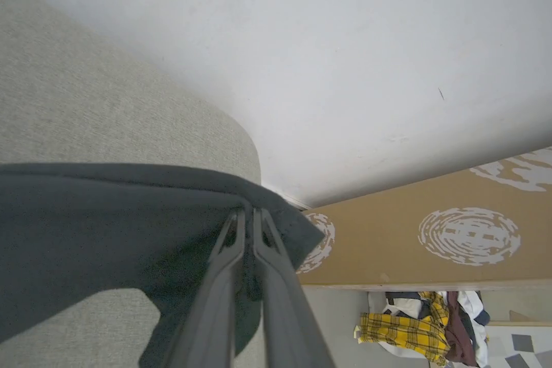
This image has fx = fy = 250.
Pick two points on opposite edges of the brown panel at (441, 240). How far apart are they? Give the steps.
Actual size ≈ 23.8 cm
Edges: (434, 177), (447, 287)
Size in the image = √((447 - 434)² + (287 - 177)²) = 111 px
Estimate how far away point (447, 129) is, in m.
0.521
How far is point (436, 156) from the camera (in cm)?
61.9
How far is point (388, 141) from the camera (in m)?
0.571
